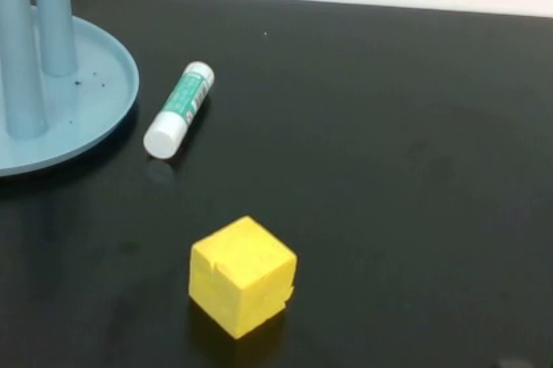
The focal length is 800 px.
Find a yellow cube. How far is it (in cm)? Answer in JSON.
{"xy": [244, 266], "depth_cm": 39.5}
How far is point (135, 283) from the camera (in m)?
0.429
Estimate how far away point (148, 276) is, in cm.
43.4
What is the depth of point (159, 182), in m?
0.494
